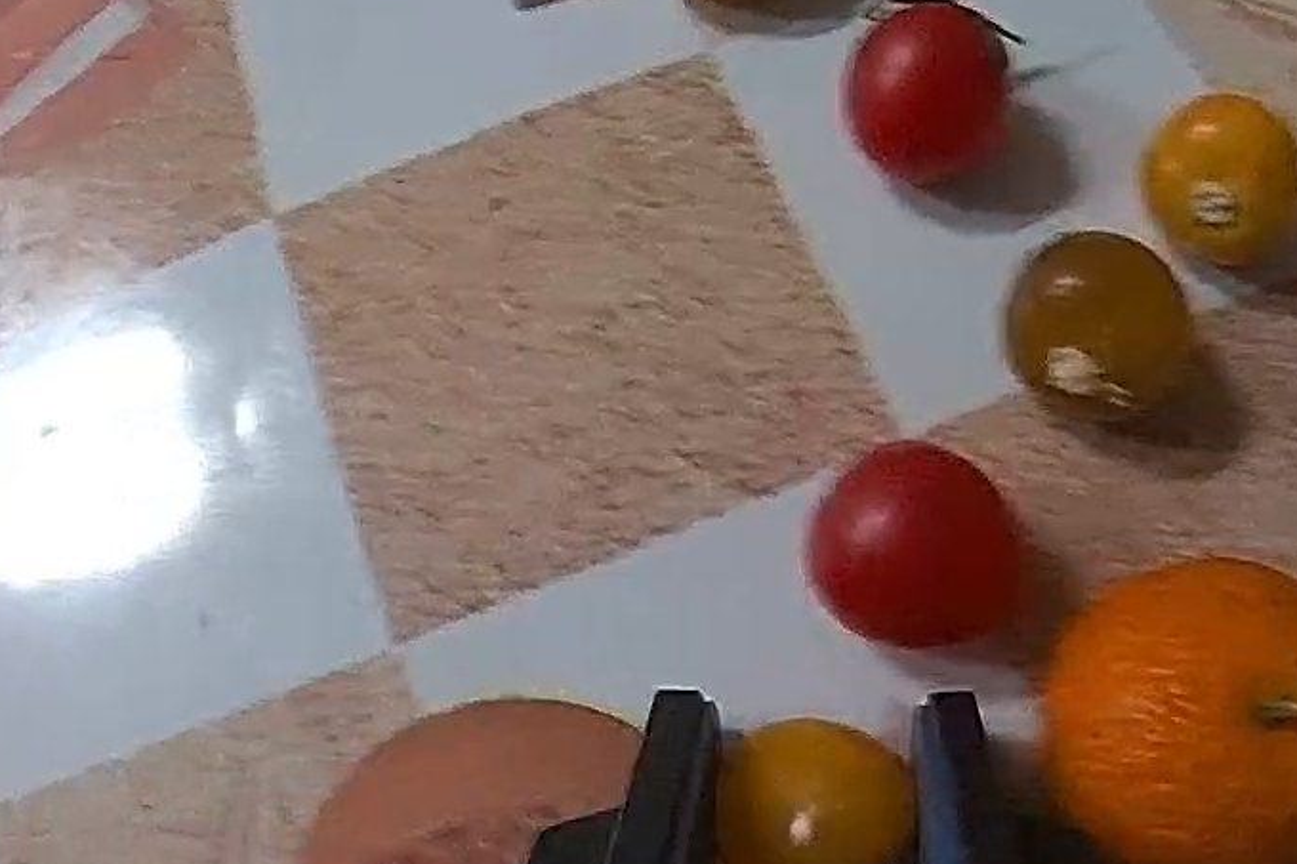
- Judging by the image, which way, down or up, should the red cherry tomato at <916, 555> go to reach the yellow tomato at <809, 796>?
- down
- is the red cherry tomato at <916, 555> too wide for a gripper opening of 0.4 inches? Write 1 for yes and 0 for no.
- 1
